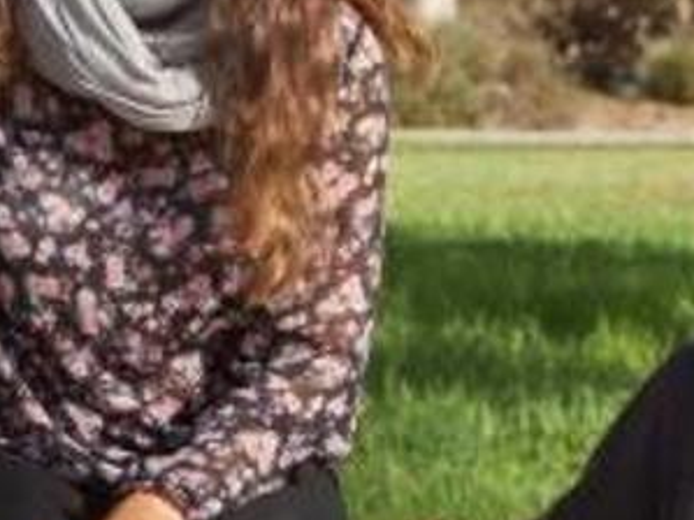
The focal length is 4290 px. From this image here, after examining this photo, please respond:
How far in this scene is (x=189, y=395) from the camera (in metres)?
3.99

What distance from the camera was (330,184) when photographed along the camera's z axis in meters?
3.93

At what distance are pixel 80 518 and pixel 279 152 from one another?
0.38 m

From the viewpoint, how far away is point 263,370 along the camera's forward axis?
13.0 feet

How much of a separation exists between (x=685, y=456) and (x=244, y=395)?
41cm

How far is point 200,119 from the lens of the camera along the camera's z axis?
390 cm

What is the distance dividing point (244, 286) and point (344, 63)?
0.23 meters

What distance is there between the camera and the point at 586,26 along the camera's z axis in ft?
119

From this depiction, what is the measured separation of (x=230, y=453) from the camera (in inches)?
152

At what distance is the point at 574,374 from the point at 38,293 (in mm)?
7995

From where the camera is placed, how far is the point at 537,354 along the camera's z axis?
1232cm

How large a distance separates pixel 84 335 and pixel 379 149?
32 centimetres

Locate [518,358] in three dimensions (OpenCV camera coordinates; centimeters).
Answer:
(48, 28, 1217)

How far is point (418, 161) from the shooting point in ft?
83.8

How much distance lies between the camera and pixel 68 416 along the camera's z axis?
396 centimetres

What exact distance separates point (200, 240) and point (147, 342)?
0.11 meters

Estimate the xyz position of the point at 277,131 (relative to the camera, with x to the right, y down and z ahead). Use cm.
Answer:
(-6, -12, 386)

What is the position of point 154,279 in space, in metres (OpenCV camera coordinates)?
(-0.18, 0.02, 3.95)
